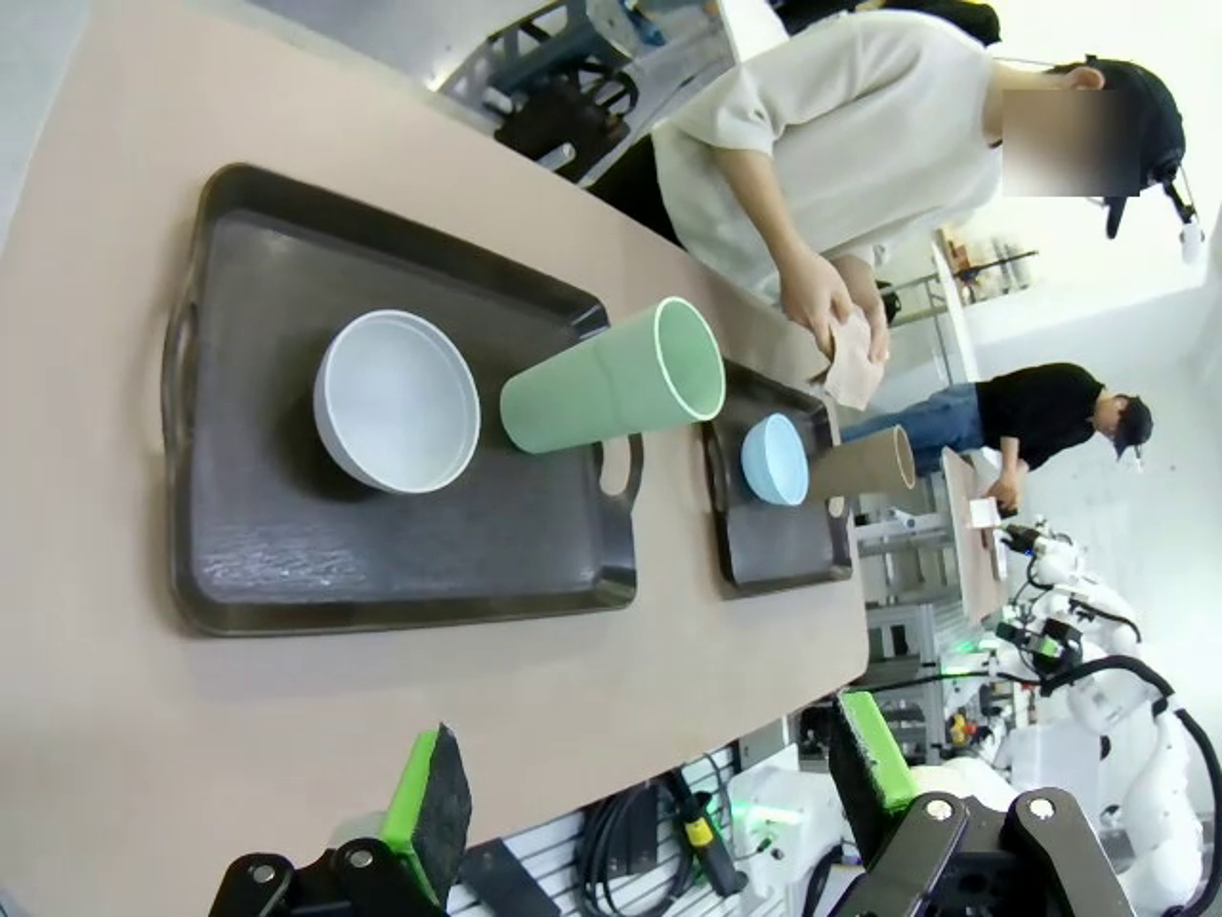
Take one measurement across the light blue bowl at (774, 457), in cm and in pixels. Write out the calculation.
Physical size ≈ 11.2 cm
Edge pixels: (765, 419), (783, 505)
Apparent size = √((783 − 765)² + (505 − 419)²) = 88 px
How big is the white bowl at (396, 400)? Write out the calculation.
Physical size ≈ 12.1 cm
Edge pixels: (396, 312), (396, 491)
Apparent size = 491 − 312 = 179 px
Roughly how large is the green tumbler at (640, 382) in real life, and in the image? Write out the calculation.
Physical size ≈ 18.3 cm
Edge pixels: (517, 444), (714, 346)
Apparent size = √((714 − 517)² + (444 − 346)²) = 220 px
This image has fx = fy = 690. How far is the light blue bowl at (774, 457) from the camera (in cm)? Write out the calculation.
Distance = focal length × physical size / apparent size = 690 × 11.2 / 88 = 87.8 cm
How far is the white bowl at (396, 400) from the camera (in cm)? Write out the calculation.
Distance = focal length × physical size / apparent size = 690 × 12.1 / 179 = 46.6 cm
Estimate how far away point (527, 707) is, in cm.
56.6
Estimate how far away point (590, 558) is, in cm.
64.5
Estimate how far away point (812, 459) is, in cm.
101.4
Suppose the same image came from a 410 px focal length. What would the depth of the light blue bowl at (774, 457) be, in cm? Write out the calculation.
Distance = focal length × physical size / apparent size = 410 × 11.2 / 88 = 52.2 cm
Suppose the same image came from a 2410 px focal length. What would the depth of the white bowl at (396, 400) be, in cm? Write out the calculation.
Distance = focal length × physical size / apparent size = 2410 × 12.1 / 179 = 162.9 cm
